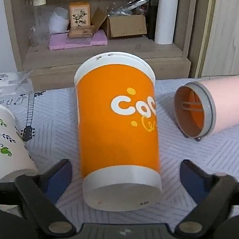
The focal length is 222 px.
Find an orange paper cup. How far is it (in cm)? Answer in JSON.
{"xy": [119, 130], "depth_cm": 16.6}
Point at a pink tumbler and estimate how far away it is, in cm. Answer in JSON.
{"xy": [222, 106], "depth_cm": 21.6}
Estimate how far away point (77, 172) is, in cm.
20.5
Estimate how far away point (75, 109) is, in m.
0.28
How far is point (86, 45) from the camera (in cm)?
63.0
